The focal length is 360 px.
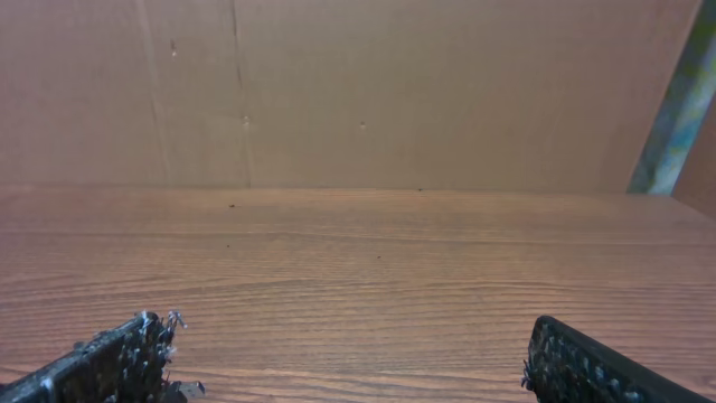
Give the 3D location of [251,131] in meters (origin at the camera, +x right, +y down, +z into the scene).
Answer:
(-0.172, -0.112, 0.599)

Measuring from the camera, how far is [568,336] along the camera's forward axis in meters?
0.079

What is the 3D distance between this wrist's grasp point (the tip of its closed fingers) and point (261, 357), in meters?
0.251

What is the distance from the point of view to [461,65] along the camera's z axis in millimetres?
552

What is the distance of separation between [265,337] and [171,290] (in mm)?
131

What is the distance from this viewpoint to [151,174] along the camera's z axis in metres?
0.632

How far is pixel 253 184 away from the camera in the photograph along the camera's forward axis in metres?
0.637

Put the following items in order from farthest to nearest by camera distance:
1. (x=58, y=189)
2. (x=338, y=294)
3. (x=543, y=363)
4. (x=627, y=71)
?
(x=58, y=189) → (x=627, y=71) → (x=338, y=294) → (x=543, y=363)

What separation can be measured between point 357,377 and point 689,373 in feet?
0.902

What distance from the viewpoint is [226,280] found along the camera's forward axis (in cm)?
40.3

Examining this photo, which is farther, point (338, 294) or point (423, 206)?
point (423, 206)

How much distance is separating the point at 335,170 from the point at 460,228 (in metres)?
0.233

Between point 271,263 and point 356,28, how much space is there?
359 millimetres

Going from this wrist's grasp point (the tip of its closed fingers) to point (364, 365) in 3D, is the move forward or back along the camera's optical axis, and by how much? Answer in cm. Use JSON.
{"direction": "forward", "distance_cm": 20.9}

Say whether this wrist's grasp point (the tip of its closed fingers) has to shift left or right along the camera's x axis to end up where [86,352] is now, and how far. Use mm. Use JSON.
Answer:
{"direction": "left", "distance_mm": 51}

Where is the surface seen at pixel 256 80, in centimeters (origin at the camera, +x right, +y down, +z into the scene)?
(-15.4, -18.6, 56.6)

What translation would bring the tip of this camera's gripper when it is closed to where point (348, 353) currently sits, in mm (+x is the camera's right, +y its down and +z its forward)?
(-6, 99, 221)

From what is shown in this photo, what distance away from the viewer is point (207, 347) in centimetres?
31.9

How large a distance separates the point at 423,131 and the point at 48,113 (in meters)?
0.616

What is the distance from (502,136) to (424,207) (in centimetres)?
18.1

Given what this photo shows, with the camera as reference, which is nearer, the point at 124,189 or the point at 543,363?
the point at 543,363

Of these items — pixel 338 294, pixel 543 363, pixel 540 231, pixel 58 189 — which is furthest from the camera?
pixel 58 189

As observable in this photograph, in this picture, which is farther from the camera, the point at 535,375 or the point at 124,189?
the point at 124,189

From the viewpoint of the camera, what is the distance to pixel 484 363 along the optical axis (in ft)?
1.006

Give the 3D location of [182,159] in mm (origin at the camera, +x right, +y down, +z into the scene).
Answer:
(-296, -68, 621)

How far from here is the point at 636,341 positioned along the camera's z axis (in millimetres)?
328

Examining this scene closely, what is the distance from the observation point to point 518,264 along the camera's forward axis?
0.433 metres
